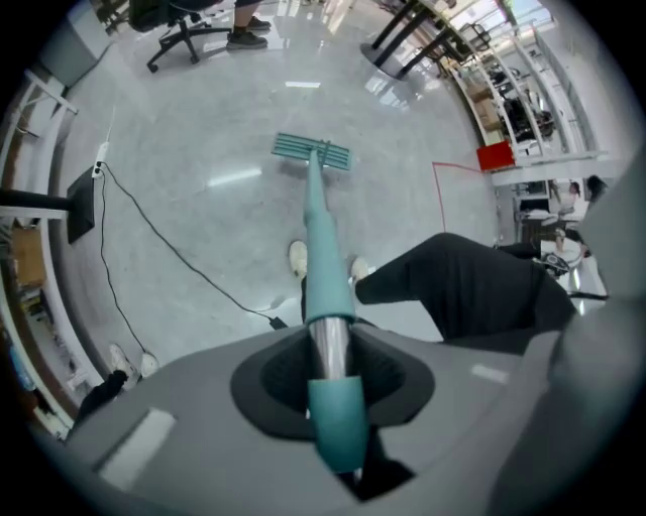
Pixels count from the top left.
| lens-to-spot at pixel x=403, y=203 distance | 0.843 meters |
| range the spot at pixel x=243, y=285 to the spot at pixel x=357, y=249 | 0.560 meters |
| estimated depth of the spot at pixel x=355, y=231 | 0.746 meters |
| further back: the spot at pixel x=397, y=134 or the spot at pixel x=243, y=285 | the spot at pixel x=397, y=134 |
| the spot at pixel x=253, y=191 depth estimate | 0.571 meters |
